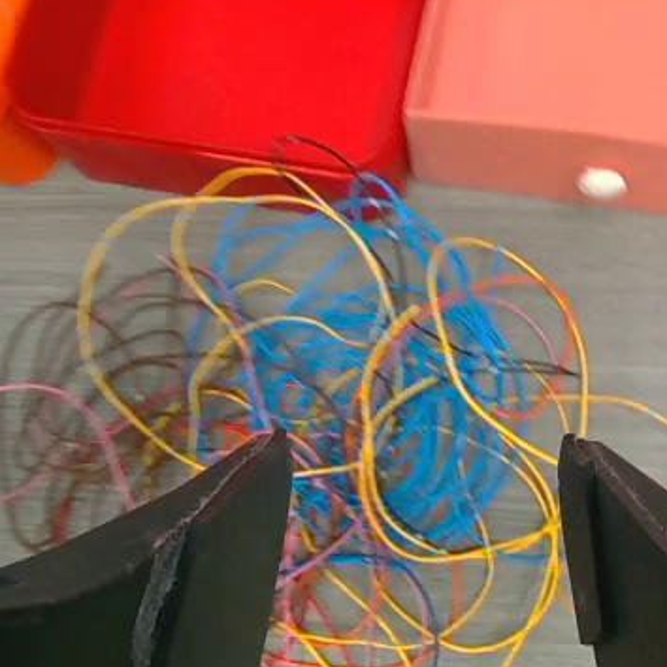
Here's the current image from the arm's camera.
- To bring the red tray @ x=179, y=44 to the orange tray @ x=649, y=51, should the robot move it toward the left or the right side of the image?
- right
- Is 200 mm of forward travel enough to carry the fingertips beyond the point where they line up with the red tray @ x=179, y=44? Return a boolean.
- false
